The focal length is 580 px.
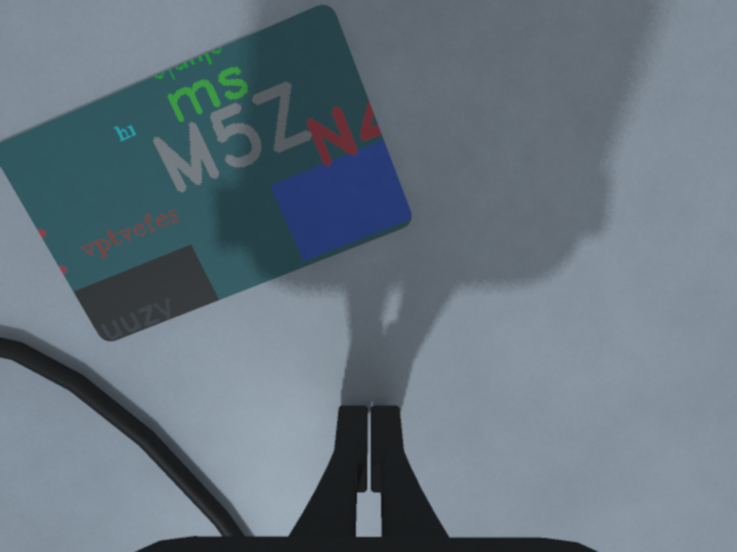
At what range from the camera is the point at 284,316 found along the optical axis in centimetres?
15.0

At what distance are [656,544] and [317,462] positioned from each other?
10.5 cm

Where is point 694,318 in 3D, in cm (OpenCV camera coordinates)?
(8.6, 1.1, 15.3)

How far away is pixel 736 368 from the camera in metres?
0.157

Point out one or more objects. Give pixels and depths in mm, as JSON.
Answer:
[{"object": "card", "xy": [210, 176], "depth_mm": 138}]

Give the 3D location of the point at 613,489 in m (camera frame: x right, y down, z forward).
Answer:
(0.071, 0.062, 0.168)

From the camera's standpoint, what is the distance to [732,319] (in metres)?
0.153

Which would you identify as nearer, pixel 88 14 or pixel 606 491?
pixel 88 14

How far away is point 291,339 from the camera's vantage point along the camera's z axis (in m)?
0.152

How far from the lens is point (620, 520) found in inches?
6.74

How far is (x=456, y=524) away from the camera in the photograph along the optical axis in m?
0.170

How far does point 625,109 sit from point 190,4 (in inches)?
4.03

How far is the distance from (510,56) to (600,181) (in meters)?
0.037

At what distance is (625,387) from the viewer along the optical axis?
15.8 cm

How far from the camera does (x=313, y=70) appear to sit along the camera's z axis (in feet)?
0.432

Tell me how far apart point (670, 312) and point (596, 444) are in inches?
1.67
